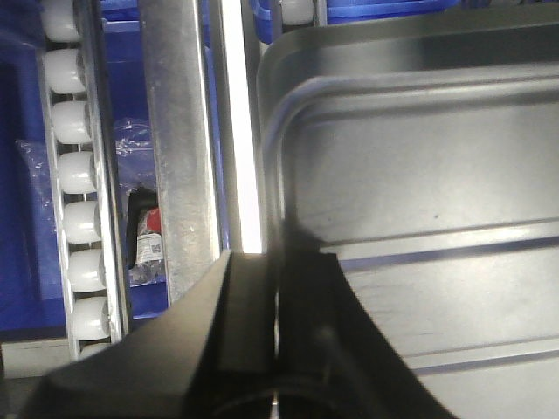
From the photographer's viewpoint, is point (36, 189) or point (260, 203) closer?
point (260, 203)

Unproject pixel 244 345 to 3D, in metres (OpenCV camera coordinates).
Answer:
(-0.004, 0.028, 0.078)

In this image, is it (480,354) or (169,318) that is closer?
(169,318)

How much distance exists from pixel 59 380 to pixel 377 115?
94 millimetres

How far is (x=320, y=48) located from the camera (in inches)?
4.68

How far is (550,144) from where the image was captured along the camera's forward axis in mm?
123

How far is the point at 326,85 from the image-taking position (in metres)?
0.106

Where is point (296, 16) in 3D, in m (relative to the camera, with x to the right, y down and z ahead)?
(0.019, -0.120, 0.300)

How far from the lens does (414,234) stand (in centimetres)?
12.6

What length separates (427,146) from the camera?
0.121 m

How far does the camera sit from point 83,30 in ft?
0.985

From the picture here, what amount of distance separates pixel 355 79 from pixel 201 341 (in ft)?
0.233

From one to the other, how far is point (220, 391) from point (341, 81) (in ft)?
0.243

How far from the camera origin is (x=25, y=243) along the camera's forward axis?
2.528 feet

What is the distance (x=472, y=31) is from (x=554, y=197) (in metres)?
0.054

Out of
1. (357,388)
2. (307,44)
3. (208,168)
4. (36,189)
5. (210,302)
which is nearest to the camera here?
(357,388)

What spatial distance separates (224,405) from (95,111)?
0.896ft

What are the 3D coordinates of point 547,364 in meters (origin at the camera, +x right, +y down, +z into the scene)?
(0.089, 0.056, 0.139)

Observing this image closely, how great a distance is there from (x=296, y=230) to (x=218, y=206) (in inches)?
5.25

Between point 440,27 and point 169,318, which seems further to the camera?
point 440,27

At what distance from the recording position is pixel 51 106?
0.999 ft

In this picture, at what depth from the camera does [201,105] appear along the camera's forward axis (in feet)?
0.816

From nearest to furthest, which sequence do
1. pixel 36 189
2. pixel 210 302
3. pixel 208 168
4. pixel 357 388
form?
pixel 357 388 → pixel 210 302 → pixel 208 168 → pixel 36 189
